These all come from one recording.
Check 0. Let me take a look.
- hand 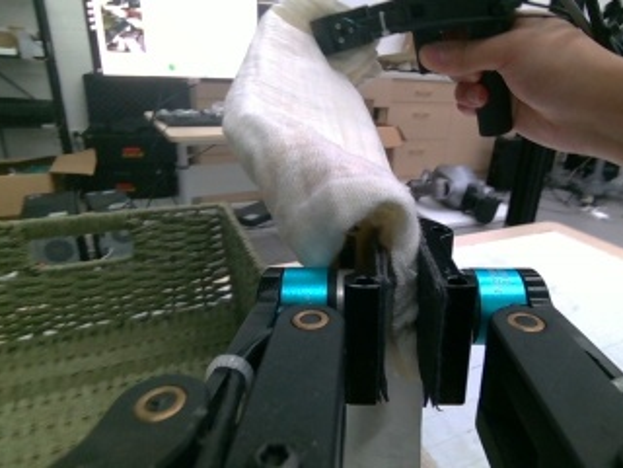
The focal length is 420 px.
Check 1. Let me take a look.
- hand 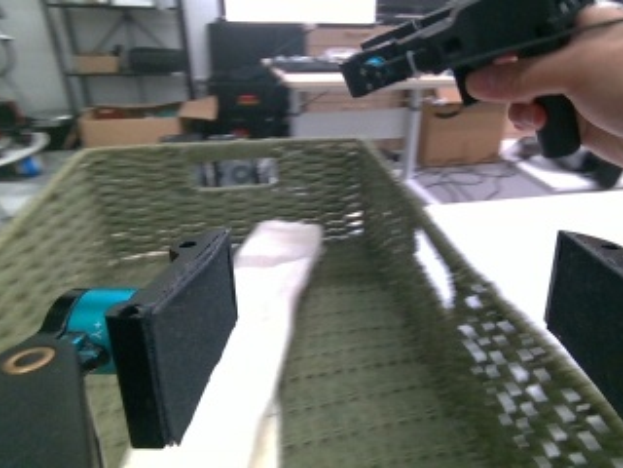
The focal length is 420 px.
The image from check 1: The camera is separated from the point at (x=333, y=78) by 1.51 meters.
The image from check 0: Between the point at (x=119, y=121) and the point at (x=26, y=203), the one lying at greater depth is the point at (x=119, y=121).
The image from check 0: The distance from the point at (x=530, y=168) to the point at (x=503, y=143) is 1.71 meters.
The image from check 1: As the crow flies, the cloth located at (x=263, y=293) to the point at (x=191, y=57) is 2.89 meters.
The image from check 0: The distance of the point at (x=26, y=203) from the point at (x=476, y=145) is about 2.94 meters.
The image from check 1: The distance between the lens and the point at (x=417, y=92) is 1.94 meters.
